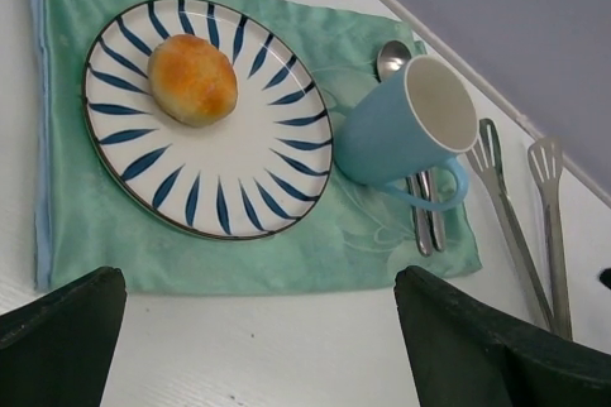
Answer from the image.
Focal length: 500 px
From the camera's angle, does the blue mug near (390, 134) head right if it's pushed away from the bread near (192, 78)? yes
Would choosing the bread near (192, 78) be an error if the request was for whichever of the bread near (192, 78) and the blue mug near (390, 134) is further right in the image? yes
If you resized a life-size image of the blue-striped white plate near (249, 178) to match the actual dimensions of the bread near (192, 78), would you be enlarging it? no
